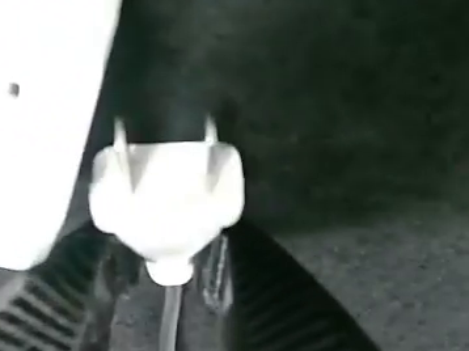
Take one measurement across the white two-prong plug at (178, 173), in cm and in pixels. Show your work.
Actual size ≈ 2.7 cm
Edges: (118, 237), (217, 133)
Size in pixels = sqrt((217 - 118)^2 + (237 - 133)^2) = 144 px
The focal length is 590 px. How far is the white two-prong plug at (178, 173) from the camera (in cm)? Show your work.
Distance from the camera = focal length * actual size / size in pixels = 590 * 2.7 / 144 = 11.1 cm
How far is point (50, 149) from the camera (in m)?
0.082
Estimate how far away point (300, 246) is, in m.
0.126
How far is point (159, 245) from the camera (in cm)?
10.8
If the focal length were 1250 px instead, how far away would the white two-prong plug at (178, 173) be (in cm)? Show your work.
Distance from the camera = focal length * actual size / size in pixels = 1250 * 2.7 / 144 = 23.4 cm
